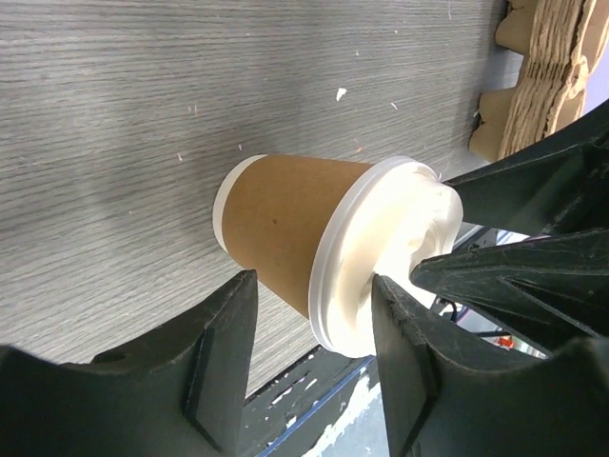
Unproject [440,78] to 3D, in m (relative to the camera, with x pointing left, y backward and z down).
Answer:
(-0.115, -0.343, -0.127)

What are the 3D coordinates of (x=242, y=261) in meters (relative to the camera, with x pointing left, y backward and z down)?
(0.030, -0.199, 0.016)

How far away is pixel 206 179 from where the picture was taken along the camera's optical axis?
20.5cm

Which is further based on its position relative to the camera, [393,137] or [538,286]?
[393,137]

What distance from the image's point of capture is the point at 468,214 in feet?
0.68

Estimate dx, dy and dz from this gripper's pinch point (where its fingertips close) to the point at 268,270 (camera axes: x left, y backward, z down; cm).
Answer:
(1.8, -2.7, -0.1)

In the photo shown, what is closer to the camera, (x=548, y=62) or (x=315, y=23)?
(x=315, y=23)

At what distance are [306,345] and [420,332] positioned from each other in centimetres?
24.1

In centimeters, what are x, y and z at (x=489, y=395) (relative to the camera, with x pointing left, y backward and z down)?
(-2.2, -4.7, 2.0)

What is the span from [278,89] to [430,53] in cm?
16.3

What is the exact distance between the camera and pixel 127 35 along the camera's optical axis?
159 mm

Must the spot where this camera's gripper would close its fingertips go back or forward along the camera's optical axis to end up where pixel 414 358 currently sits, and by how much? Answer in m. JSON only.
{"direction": "back", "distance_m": 0.071}

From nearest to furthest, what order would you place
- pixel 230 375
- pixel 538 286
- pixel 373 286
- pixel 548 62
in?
pixel 230 375, pixel 373 286, pixel 538 286, pixel 548 62

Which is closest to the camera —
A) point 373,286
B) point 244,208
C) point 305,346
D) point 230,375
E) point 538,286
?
point 230,375

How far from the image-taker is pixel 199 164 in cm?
19.9

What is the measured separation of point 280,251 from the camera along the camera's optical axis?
0.548 feet

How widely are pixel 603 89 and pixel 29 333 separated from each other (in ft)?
2.44

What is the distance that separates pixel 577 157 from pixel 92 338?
0.740ft

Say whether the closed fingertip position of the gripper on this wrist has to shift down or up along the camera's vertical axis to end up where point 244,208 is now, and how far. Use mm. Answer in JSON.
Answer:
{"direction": "up", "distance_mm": 28}

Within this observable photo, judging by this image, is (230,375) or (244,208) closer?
(230,375)

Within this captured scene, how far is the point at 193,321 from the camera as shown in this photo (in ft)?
0.32

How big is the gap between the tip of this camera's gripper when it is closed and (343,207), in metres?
0.03

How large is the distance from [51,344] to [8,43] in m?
0.12

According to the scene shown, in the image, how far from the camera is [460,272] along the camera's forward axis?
16.4 centimetres

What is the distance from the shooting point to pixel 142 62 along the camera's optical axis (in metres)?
0.17

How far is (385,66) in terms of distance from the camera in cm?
28.2

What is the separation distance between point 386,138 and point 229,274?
16.0cm
